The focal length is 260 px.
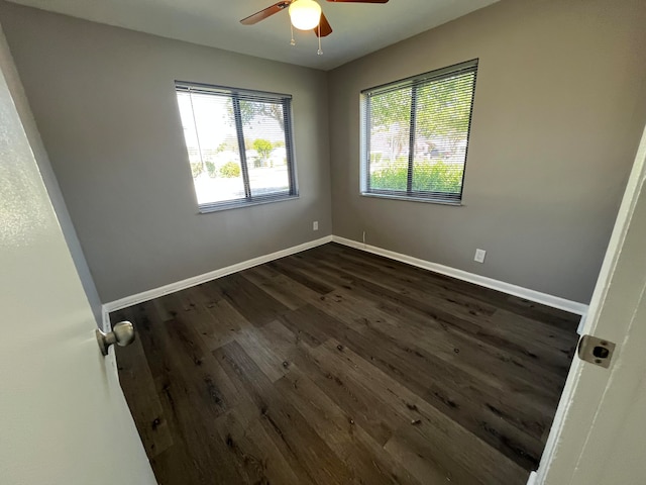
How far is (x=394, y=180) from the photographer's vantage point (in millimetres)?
3219

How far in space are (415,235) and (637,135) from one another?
5.96 ft

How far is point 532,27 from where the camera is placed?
1.95 metres

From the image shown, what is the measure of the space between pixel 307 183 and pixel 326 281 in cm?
153

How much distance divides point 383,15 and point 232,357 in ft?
9.75

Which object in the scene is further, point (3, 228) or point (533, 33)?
point (533, 33)

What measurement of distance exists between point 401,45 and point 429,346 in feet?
9.60

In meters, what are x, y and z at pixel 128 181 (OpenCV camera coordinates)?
(-1.79, -0.56, 2.38)

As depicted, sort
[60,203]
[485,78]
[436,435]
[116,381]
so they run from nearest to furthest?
1. [116,381]
2. [436,435]
3. [60,203]
4. [485,78]

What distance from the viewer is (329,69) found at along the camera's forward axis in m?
3.44

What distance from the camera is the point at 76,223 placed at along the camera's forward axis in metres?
2.18

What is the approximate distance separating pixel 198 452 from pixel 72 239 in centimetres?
160

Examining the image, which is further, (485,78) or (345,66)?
(345,66)

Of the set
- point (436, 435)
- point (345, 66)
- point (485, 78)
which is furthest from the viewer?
point (345, 66)

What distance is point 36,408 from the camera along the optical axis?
33cm

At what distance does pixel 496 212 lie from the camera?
95.7 inches

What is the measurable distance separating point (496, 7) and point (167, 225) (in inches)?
138

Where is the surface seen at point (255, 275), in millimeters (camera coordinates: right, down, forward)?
(-805, 393, 3098)

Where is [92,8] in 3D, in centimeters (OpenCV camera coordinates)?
(-167, -169, 187)

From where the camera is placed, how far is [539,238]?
224 cm

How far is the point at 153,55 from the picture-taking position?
91.0 inches

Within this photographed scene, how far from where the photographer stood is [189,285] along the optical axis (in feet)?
9.47
